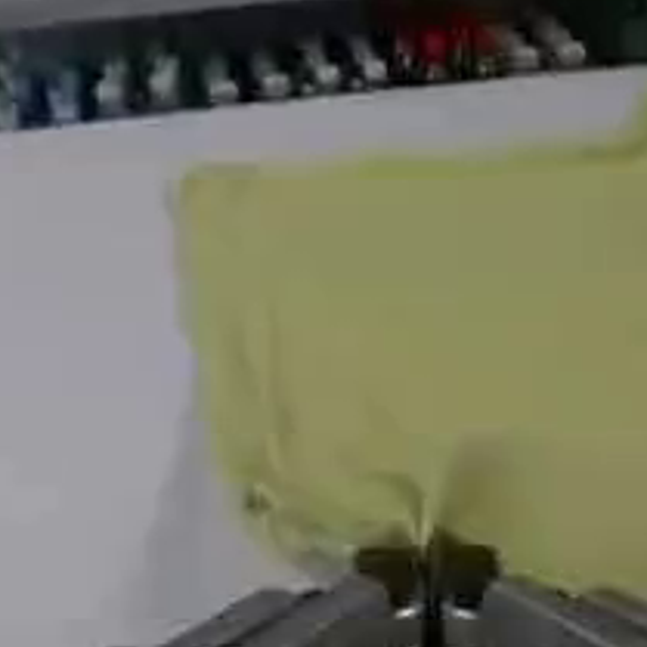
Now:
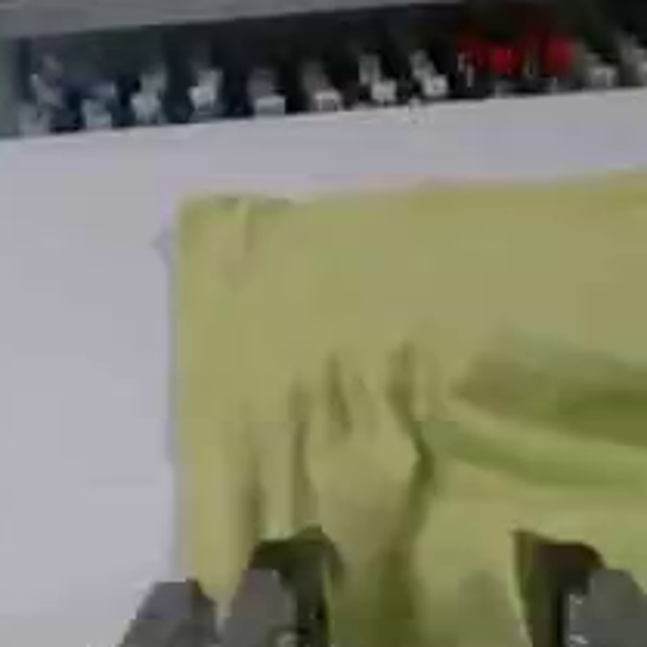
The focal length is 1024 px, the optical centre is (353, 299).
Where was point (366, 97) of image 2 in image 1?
[311, 80]
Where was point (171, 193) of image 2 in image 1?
[152, 176]
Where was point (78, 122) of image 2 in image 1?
[46, 112]
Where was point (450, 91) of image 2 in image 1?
[388, 73]
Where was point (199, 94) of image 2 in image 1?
[158, 82]
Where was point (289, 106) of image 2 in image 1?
[242, 91]
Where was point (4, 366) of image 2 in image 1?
[55, 303]
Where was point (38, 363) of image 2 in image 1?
[81, 300]
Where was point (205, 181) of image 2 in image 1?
[192, 159]
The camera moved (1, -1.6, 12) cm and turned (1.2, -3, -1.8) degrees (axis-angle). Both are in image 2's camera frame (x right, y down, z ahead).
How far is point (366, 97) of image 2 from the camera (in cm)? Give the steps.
In image 1: (311, 80)
Lens distortion: small
Without the rotation = (311, 80) rotated by (-1.2, 3, 1.8) degrees = (371, 102)
Shift in x = 371 - 366 = 5 px, too small to triangulate
Depth by eye ≈ 129.0 cm
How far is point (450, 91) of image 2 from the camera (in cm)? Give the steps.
In image 1: (388, 73)
Lens distortion: small
Without the rotation = (388, 73) rotated by (-1.2, 3, 1.8) degrees = (448, 97)
Shift in y = 97 - 91 = 6 px, too small to triangulate
Depth by eye ≈ 130.4 cm
